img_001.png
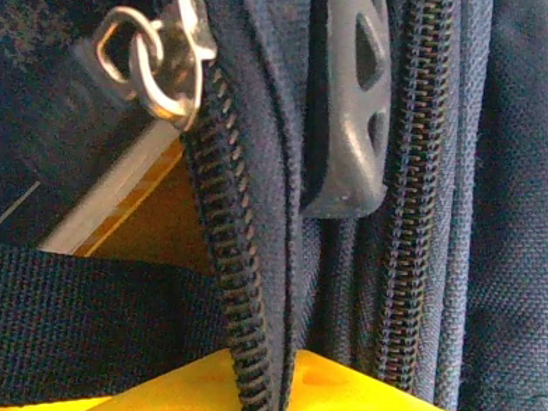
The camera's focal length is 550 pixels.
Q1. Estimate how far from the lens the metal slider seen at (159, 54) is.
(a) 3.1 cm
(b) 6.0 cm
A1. b

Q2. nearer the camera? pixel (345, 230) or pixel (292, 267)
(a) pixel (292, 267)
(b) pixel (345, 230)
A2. a

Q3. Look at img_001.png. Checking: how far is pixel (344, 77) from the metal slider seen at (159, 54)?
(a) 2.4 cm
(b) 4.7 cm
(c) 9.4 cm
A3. a

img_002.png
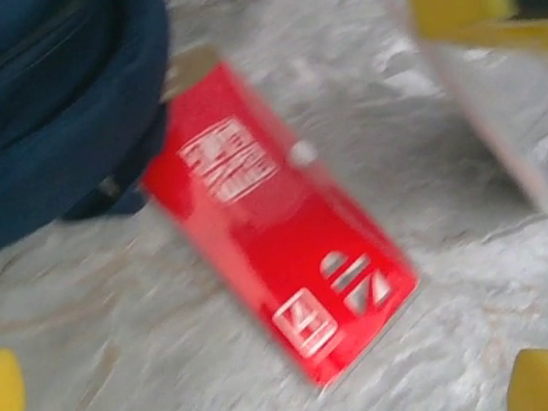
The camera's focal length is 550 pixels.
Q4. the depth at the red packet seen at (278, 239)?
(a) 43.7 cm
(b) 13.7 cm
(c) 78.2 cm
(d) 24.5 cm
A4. d

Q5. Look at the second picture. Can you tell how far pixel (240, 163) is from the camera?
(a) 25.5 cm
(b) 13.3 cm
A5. a

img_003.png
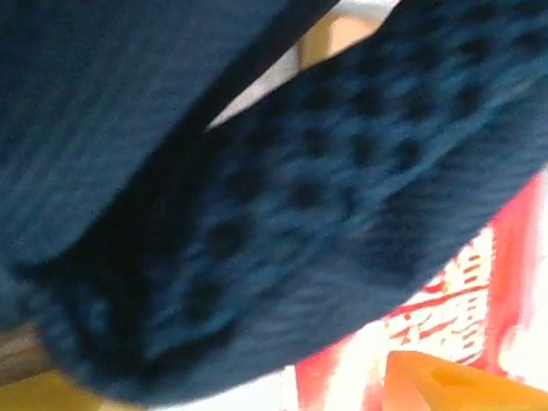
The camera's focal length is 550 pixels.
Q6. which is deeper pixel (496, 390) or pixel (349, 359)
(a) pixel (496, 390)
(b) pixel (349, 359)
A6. b

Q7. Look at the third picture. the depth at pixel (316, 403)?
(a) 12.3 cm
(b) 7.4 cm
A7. a

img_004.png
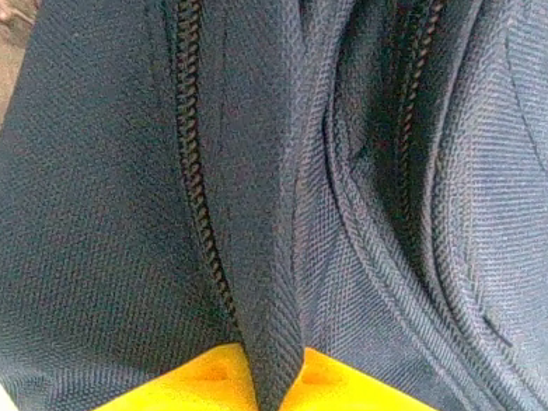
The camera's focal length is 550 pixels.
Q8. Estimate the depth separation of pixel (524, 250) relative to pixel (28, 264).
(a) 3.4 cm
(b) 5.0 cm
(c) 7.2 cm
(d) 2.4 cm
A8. d

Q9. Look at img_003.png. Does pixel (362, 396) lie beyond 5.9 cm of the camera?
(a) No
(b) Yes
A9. b

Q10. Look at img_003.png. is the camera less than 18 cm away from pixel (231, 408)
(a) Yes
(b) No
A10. a

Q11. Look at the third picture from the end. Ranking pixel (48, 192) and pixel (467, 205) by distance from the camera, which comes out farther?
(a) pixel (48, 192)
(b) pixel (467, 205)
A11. b

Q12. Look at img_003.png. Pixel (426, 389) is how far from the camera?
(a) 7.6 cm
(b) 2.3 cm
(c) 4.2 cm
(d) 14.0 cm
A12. a

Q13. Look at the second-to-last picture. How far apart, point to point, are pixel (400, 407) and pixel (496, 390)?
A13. 1.6 cm

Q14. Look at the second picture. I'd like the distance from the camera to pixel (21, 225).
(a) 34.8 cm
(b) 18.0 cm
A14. b

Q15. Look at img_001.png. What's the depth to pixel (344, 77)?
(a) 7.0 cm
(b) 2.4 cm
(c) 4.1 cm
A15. a

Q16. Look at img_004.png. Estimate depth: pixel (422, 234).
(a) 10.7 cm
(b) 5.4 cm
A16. a

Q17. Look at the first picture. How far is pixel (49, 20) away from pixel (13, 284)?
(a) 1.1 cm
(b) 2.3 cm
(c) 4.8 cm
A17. c

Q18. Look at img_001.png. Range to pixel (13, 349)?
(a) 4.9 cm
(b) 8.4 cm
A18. b

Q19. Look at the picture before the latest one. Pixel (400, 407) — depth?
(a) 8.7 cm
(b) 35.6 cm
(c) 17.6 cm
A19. a

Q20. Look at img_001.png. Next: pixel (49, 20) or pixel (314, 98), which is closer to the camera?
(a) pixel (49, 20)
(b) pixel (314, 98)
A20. b

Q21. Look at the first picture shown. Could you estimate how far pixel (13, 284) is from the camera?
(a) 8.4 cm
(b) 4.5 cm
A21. a

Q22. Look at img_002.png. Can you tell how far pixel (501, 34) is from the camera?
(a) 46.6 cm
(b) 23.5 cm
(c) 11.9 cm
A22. c

